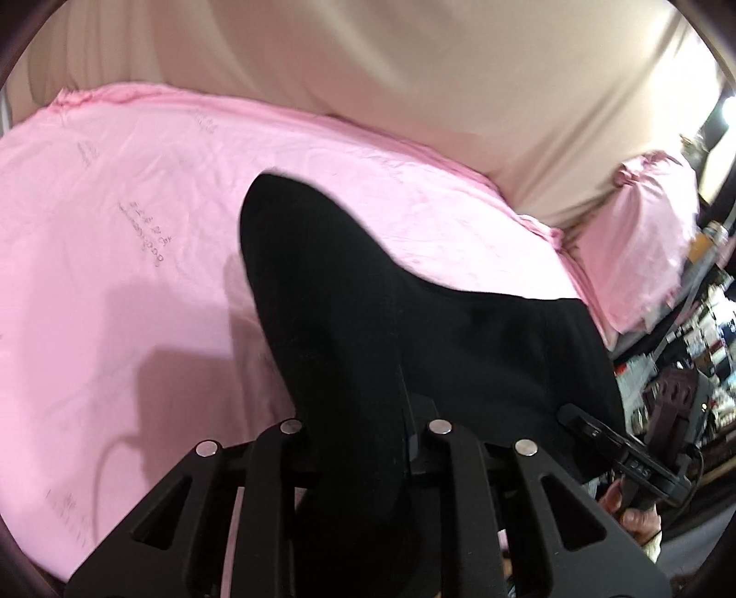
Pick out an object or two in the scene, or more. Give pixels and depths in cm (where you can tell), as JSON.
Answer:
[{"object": "pink sheet", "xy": [115, 276]}, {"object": "beige curtain", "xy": [414, 69], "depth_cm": 32.8}]

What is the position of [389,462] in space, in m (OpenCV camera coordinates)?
(0.007, 0.045, 0.069)

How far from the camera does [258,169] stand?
0.328 metres

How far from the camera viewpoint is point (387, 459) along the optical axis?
0.070 m

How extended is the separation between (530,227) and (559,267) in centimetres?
13.3

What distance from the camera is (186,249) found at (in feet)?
0.710

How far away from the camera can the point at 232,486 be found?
0.063 metres

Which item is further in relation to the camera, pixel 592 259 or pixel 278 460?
pixel 592 259

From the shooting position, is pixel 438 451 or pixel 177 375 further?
pixel 177 375

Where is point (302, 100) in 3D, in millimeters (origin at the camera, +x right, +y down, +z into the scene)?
(-111, -355, 402)

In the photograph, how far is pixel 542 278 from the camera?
528 millimetres

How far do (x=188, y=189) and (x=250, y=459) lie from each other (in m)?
0.304

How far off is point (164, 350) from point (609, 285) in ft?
2.890

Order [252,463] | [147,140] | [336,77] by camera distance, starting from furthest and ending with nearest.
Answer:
1. [336,77]
2. [147,140]
3. [252,463]

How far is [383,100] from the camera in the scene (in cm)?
39.9

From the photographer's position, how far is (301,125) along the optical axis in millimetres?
432

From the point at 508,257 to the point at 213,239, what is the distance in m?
0.497

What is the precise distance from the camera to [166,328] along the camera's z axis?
0.566 ft
